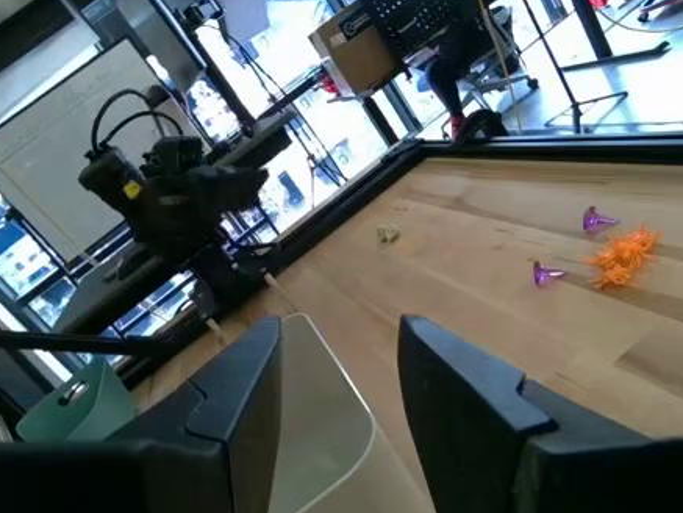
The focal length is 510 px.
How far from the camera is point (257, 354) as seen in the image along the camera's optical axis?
0.271 ft

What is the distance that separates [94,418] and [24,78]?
3.63 meters

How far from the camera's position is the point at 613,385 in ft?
0.96

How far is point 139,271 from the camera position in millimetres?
1157

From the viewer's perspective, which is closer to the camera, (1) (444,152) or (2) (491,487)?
(2) (491,487)

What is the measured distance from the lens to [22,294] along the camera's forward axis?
3362 mm

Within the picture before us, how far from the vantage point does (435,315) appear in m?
0.45

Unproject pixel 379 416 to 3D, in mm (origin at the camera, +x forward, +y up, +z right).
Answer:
(380, -118, 27)

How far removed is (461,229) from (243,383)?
49.7cm

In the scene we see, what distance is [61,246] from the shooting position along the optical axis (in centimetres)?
330.4

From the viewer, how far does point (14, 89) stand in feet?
10.71

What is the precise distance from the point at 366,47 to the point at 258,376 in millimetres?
2463

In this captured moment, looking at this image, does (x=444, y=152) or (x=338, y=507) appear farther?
(x=444, y=152)

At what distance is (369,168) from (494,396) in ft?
2.63

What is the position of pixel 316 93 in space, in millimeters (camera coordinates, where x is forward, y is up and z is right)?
(3379, 1095, -173)

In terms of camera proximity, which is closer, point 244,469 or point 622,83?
point 244,469

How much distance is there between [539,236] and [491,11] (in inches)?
98.50

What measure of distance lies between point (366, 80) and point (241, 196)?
1.96 meters

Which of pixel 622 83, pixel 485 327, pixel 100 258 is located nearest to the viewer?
pixel 485 327

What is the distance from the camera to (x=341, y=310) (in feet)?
1.81

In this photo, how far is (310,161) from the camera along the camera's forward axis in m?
3.37

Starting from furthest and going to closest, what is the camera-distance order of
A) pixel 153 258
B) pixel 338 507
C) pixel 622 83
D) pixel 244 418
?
pixel 622 83, pixel 153 258, pixel 338 507, pixel 244 418

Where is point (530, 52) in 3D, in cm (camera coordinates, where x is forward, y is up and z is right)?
(346.2, 136.2, 125.2)
